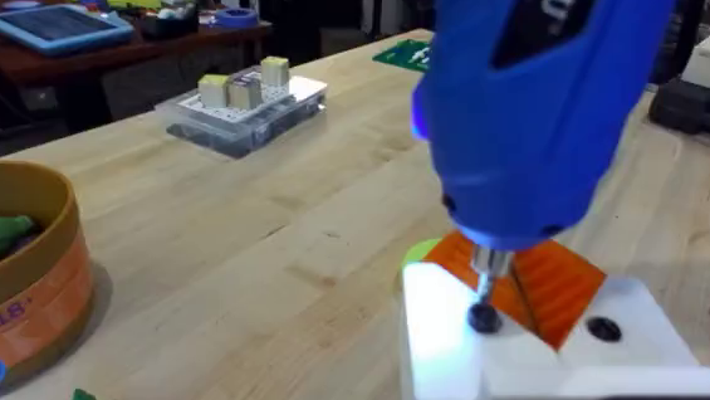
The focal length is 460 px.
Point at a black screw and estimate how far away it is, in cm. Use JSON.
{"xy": [484, 318], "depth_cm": 9.3}
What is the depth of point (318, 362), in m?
0.321
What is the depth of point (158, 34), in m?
0.997
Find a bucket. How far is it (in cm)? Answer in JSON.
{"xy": [42, 292], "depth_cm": 27.3}
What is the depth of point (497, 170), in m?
0.091
